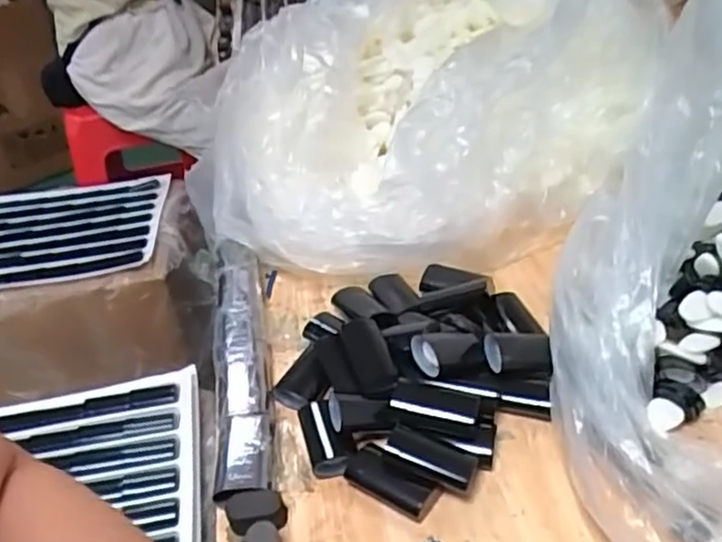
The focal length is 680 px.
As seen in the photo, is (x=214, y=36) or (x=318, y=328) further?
(x=214, y=36)

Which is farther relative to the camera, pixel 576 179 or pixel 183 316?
pixel 183 316

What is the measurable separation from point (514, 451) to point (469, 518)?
0.223ft

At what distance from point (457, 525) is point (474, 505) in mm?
19

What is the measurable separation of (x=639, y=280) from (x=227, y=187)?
388mm

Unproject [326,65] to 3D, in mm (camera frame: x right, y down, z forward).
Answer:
(-37, -219, 736)

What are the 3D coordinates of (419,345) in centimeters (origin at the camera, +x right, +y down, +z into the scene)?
(4.3, 5.5, 50.1)

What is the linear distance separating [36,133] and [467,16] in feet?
6.111

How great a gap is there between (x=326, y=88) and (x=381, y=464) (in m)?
0.397

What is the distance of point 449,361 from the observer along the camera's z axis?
0.509 m

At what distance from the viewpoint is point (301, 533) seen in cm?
43.4

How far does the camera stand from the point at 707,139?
1.814ft

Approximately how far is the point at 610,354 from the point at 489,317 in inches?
4.87

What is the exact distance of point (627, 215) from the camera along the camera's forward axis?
21.17 inches

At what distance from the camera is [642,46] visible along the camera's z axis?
739mm

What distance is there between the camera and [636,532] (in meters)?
0.387

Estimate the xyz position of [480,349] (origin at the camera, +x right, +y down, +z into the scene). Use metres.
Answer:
(0.090, 0.059, 0.517)

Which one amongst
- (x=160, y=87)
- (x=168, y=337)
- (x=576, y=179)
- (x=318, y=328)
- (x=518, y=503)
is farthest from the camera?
(x=160, y=87)

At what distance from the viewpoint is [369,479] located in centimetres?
45.2

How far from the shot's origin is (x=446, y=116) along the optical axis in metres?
0.596

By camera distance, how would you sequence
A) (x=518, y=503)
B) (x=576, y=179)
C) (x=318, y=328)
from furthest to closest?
(x=576, y=179), (x=318, y=328), (x=518, y=503)

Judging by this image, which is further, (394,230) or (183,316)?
(183,316)

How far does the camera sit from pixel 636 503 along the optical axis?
1.321 feet
